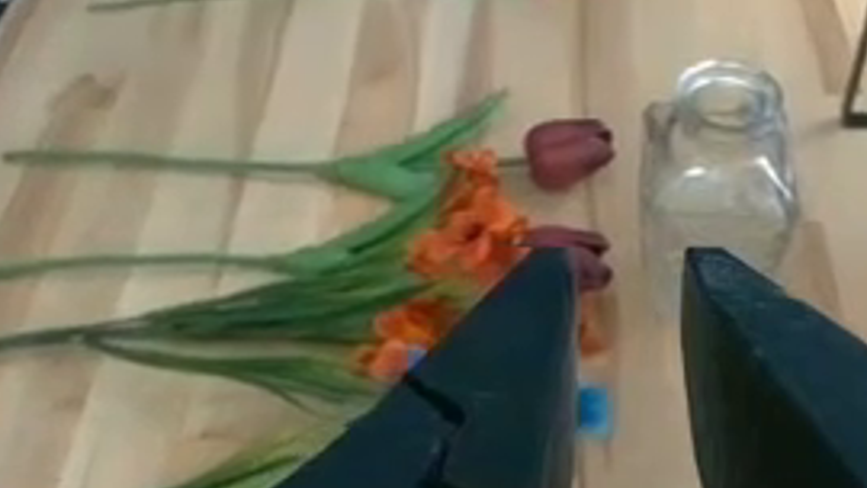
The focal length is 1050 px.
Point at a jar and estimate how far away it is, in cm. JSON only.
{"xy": [717, 158], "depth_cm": 43.6}
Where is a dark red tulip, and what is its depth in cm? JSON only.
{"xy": [566, 146], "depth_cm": 54.7}
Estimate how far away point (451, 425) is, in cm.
6.8
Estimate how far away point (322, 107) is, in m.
0.61
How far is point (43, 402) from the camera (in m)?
0.47
